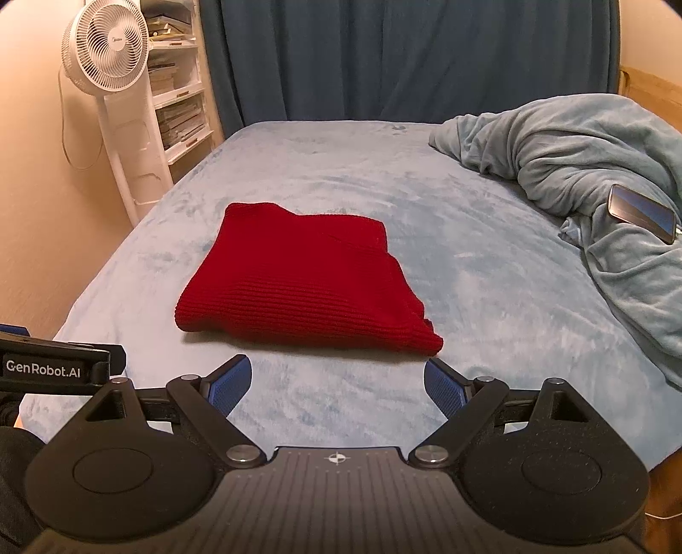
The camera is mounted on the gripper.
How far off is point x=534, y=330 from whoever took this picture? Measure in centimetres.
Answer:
Its depth is about 40.7 centimetres.
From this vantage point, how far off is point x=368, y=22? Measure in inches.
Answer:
It's roughly 40.1 inches from the lens.
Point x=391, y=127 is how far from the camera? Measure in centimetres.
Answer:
121.4 centimetres from the camera.
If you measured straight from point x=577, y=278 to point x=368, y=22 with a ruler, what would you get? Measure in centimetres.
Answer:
I'd say 128.7 centimetres.
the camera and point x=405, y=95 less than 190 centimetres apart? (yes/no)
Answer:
yes
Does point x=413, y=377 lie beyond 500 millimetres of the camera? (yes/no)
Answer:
no
